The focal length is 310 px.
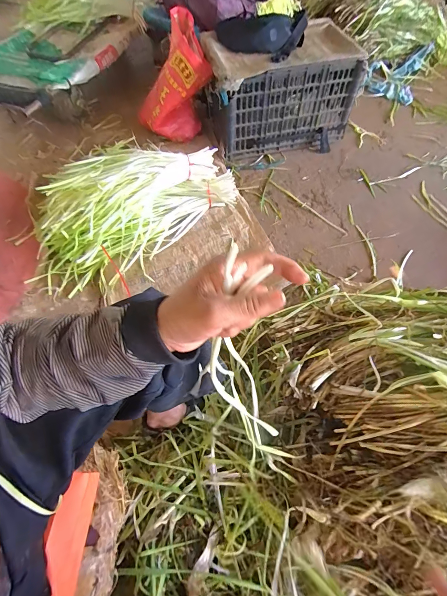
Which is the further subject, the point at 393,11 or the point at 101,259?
the point at 393,11

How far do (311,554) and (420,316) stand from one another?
0.50 metres

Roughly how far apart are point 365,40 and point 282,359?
171.1 centimetres

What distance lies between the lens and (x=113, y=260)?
3.256 ft

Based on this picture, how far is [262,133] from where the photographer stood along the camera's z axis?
3.892 ft

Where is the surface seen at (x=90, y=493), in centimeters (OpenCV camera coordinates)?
(-21.6, 31.8, 50.8)

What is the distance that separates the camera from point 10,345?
315 mm

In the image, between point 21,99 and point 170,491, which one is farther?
point 21,99

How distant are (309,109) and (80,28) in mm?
1129

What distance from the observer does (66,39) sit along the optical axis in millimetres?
1443

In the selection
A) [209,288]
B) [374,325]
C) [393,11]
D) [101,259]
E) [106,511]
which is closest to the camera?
[209,288]

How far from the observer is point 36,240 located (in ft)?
3.32

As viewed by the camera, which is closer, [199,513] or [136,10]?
[199,513]

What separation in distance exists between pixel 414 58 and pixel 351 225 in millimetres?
1216

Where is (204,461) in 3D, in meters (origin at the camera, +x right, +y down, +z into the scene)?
(-0.039, 0.330, 0.630)

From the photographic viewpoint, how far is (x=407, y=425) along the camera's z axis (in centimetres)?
54.1

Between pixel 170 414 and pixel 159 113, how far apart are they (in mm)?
1133

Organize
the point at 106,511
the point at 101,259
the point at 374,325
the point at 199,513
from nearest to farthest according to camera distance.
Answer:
the point at 106,511, the point at 199,513, the point at 374,325, the point at 101,259

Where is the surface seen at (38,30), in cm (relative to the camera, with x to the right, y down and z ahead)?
(-85.6, -123.5, 144.2)

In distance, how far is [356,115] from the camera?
1.38 m

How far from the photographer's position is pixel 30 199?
105.7 centimetres

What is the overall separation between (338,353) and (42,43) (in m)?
1.87

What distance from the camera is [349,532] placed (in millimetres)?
528
